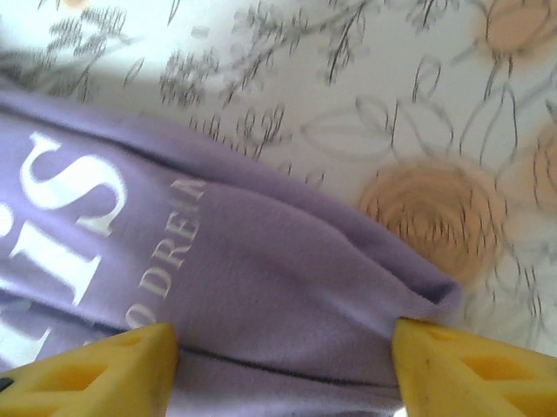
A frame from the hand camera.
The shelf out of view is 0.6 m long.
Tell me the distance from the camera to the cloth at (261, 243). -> approx. 3.7 in
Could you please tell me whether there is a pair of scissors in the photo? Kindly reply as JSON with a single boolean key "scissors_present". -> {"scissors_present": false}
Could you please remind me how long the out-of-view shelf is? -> The shelf is 0.6 m long.
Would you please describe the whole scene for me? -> A folded purple fabric item with pale printed lettering lies on a light surface decorated with line-drawn leaves and orange-toned flowers. Two yellow gripper fingers reach in from the bottom corners of the view.
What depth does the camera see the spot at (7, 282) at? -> approx. 4.3 in
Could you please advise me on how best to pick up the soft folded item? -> Please pinch it gently through all of its layers near a folded edge and lift slowly so that it stays folded.
